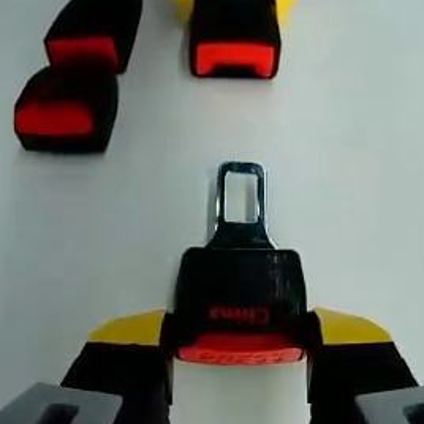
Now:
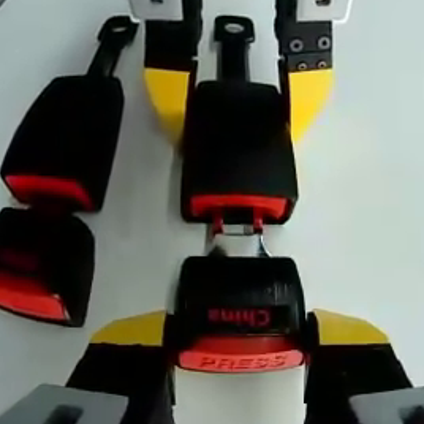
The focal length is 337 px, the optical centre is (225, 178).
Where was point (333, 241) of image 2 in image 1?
[316, 96]
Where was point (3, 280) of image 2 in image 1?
[41, 109]
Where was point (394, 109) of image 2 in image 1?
[368, 15]
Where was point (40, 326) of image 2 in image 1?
[64, 164]
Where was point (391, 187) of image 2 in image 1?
[366, 66]
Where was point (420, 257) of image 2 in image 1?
[395, 118]
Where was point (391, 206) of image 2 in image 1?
[367, 79]
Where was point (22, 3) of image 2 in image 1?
out of view
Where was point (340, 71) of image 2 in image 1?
out of view
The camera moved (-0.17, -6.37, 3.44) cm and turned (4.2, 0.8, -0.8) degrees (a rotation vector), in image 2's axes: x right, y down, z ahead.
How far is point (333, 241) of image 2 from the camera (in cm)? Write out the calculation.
Same point in image 1: (316, 96)
Lens distortion: too large to triangulate
Estimated depth ≈ 15.7 cm
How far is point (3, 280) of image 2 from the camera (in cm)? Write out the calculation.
Same point in image 1: (41, 109)
Lens distortion: too large to triangulate
Estimated depth ≈ 10.7 cm
